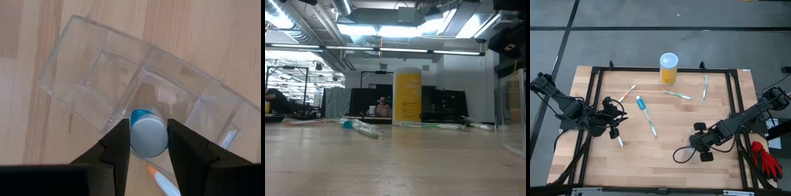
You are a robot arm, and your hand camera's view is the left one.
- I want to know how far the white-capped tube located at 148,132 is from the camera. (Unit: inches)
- 3.9 inches
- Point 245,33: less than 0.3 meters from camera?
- Yes
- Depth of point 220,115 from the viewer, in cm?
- 18.9 centimeters
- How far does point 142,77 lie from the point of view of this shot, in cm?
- 19.4 centimeters
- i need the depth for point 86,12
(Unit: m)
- 0.196 meters
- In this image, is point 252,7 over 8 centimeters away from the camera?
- Yes
